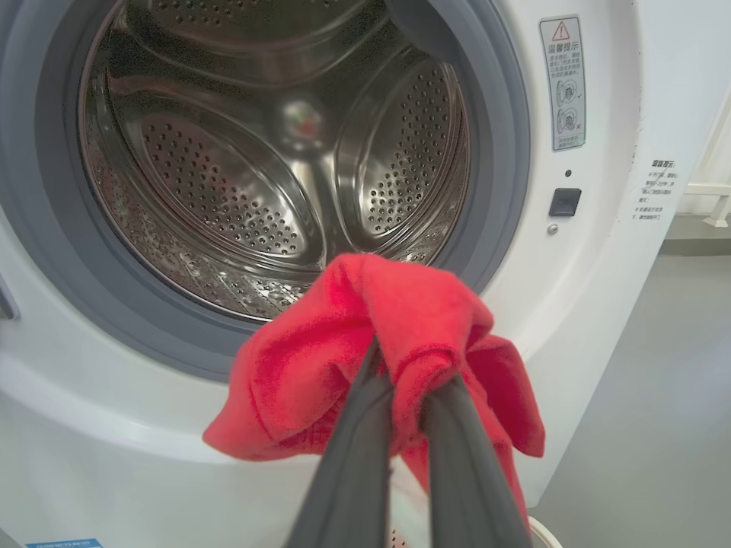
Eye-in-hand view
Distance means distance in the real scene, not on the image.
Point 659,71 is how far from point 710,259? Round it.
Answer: I get 136 cm.
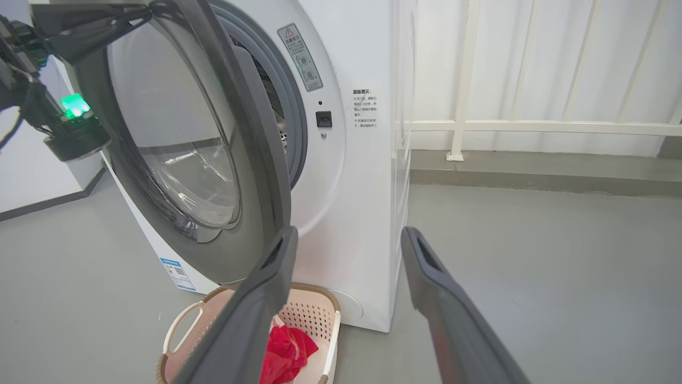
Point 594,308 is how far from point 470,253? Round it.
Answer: I get 28 cm.
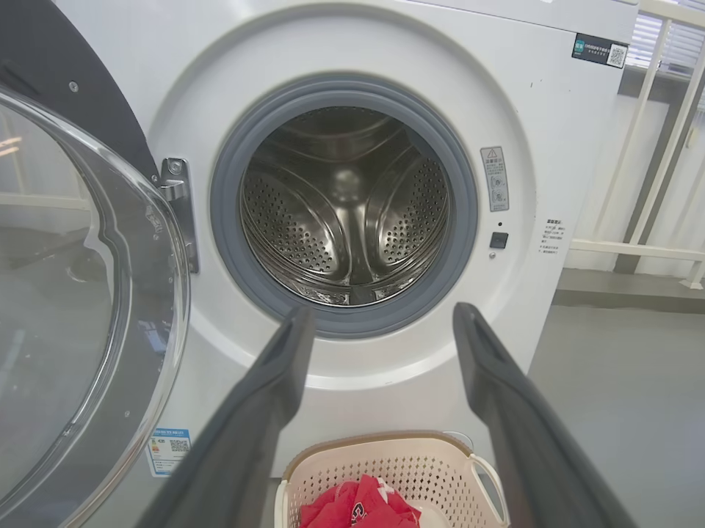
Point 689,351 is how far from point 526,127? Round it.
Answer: I get 118 cm.
